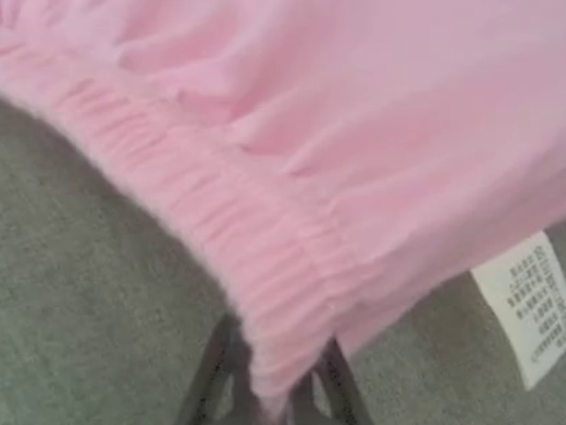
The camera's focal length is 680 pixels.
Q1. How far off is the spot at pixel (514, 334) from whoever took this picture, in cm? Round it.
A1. 18 cm.

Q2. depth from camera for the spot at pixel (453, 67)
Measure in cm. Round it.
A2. 18 cm.

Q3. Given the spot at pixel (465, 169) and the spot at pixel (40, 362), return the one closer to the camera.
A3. The spot at pixel (40, 362).

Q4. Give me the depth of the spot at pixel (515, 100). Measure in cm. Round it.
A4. 18 cm.

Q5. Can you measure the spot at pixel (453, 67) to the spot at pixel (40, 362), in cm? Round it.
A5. 12 cm.

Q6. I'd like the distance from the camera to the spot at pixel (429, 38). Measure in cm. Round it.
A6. 19 cm.

